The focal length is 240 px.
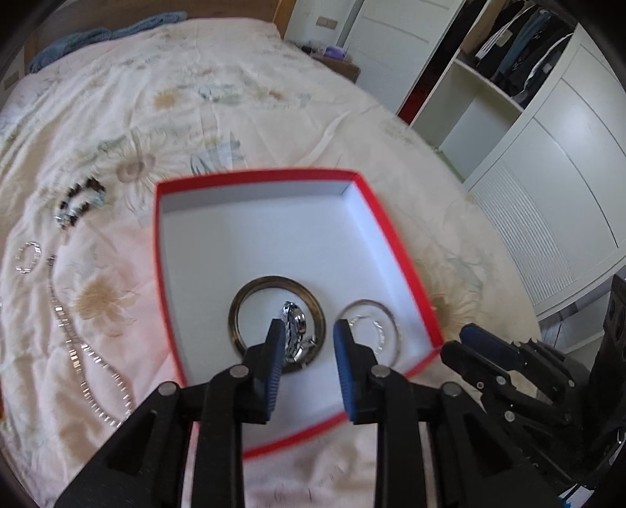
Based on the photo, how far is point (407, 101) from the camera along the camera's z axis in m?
1.126

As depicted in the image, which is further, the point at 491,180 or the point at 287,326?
the point at 491,180

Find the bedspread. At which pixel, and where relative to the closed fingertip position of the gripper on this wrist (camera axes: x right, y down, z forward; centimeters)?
(234, 117), offset (-11.0, -24.8, 16.2)

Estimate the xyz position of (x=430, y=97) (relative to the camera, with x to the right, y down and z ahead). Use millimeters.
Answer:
(712, -978, 1031)

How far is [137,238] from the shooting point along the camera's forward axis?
0.572 feet

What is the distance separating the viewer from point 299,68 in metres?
0.536

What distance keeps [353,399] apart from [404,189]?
305 mm

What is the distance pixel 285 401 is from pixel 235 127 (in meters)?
0.323

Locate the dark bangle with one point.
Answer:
(234,311)

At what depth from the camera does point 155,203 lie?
5.81 inches

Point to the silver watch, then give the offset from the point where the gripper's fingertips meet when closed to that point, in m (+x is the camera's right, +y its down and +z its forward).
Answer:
[297,335], offset (-0.010, 0.021, 0.048)

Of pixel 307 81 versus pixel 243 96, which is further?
pixel 307 81

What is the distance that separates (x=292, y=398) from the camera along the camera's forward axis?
158 mm

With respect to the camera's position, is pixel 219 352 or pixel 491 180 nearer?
pixel 219 352

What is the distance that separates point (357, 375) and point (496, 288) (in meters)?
0.328

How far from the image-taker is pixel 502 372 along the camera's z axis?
9.7cm

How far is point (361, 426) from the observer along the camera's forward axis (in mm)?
156

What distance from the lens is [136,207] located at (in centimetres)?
18.6

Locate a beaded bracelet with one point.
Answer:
(78, 203)

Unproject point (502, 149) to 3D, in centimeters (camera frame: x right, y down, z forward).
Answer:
(89.3, -52.6, 75.4)

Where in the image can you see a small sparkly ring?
(27, 257)

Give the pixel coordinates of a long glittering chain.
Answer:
(74, 351)

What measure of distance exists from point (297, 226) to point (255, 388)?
6.95 inches
